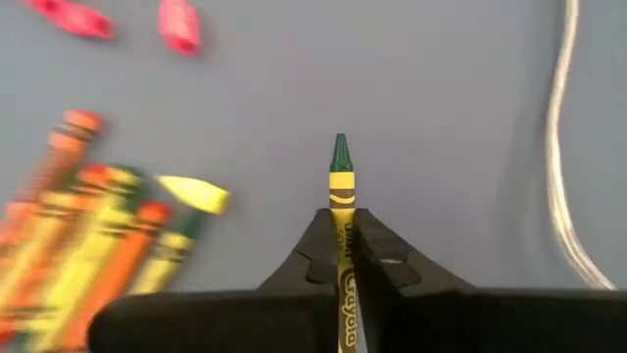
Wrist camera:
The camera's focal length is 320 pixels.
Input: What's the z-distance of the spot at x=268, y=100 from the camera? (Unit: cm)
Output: 14.5 cm
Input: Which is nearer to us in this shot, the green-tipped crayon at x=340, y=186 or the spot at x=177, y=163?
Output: The green-tipped crayon at x=340, y=186
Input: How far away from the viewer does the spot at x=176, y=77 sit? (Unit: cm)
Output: 14.8 cm
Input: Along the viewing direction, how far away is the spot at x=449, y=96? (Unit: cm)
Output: 14.1 cm
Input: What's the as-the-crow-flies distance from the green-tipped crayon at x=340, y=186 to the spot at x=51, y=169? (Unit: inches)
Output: 5.4 in
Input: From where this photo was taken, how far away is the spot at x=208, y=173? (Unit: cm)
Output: 14.4 cm
